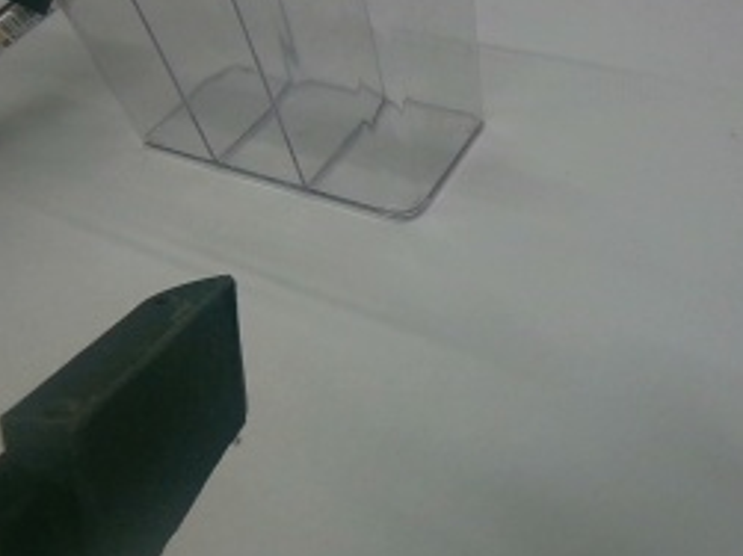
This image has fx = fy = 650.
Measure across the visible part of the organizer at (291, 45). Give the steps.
Real size: about 13.6 cm
Edges: (96, 66), (478, 66)
Size in the image = 478 - 96 = 382 px
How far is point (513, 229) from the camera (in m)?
0.204
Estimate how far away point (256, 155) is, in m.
0.228
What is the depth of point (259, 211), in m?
0.223
